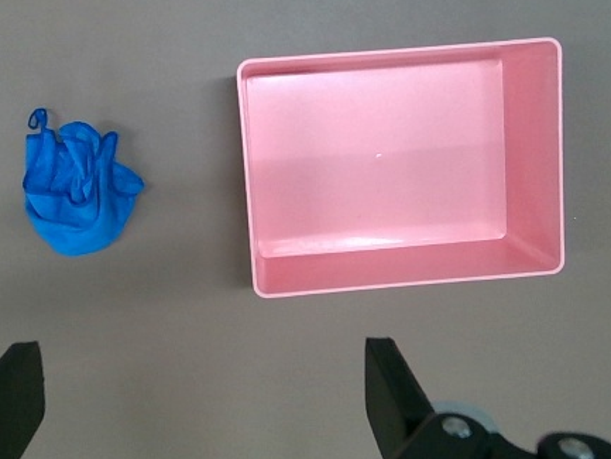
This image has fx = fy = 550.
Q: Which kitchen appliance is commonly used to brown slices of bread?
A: A toaster
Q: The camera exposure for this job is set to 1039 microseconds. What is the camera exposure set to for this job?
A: 1039 microseconds
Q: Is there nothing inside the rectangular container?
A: Yes, the container is empty.
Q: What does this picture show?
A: A crumpled blue cloth lies to the left of an empty pink bin on a plain grey surface, with black gripper fingers at the bottom edge.
Q: How far off is the crumpled bright blue cloth wad at (78, 188) from whoever took this picture?
A: Estimated at 60.5cm.
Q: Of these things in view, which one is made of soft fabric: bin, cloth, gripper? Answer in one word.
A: Cloth
Q: Width across the crumpled bright blue cloth wad at (78, 188), please.
A: 12.9cm, roughly.
